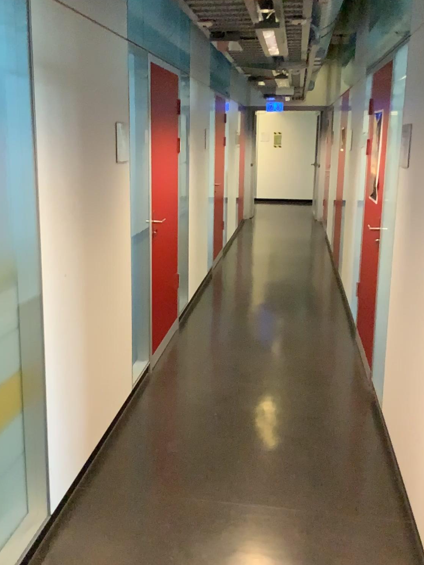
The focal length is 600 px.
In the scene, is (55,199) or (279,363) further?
(279,363)

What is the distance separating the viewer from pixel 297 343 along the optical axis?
4.82m

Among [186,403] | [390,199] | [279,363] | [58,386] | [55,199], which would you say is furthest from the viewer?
[279,363]

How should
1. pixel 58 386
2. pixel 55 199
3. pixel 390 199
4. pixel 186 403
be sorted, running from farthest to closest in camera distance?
pixel 186 403 → pixel 390 199 → pixel 58 386 → pixel 55 199

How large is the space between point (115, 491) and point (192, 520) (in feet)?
1.37

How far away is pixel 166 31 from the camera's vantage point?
3750 mm

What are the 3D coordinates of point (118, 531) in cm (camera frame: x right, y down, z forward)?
(-39, 104, 258)

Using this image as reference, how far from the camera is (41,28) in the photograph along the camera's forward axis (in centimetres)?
217

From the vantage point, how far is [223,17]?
3365mm

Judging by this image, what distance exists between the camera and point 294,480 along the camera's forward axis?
9.76 ft

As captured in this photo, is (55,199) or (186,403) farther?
(186,403)

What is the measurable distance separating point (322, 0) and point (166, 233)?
2358 mm

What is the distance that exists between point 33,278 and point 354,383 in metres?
2.57

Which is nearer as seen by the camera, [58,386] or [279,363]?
[58,386]

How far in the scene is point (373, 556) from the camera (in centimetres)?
246

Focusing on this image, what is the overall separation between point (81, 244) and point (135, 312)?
1.34 metres

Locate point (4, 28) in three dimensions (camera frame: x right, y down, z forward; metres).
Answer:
(-0.73, -0.89, 2.06)

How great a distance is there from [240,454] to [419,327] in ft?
4.10

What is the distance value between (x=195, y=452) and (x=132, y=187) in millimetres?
1645

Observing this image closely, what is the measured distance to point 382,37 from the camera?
12.1 feet

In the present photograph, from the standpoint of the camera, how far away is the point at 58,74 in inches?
93.4

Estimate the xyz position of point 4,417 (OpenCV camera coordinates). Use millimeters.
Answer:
(-765, 499, 2243)

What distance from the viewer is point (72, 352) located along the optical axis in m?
2.75
